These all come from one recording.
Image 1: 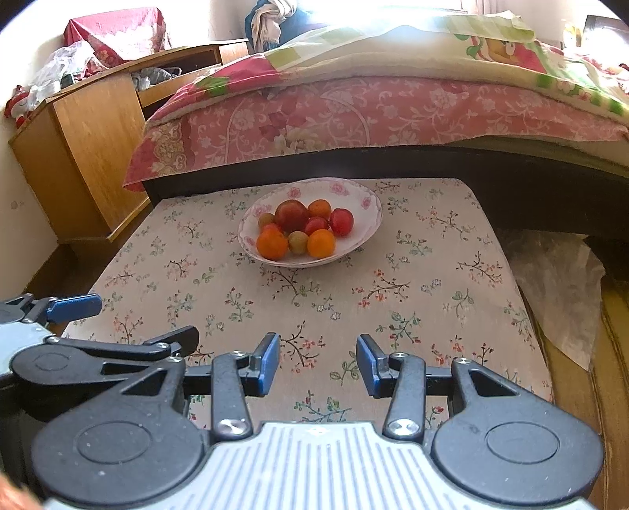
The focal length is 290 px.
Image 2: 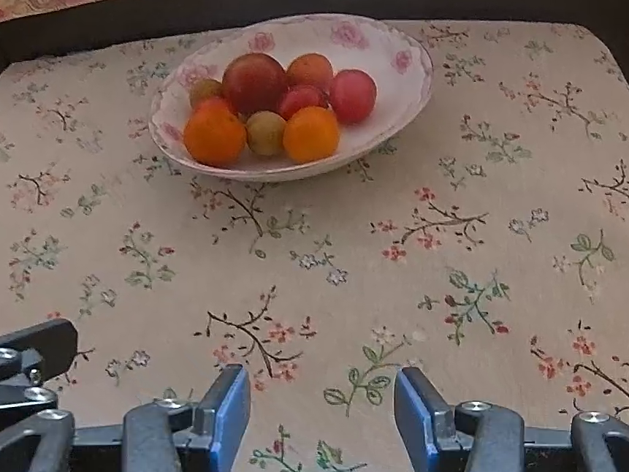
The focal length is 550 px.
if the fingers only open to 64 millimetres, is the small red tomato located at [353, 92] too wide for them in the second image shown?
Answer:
No.
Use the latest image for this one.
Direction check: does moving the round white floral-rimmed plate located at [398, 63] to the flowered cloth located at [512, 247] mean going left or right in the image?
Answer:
Right.
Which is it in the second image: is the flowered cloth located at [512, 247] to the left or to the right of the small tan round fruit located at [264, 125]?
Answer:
Right.
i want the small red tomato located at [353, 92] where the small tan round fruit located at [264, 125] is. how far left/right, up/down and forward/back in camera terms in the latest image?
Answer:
Left 53 millimetres, down 24 millimetres and back 15 millimetres.
